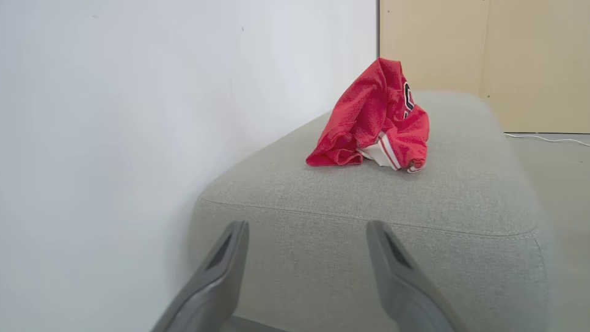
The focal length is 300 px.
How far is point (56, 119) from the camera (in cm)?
35.7
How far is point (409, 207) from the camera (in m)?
0.366
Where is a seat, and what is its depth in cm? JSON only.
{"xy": [442, 202], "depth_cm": 36.1}
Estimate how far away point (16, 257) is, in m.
0.333
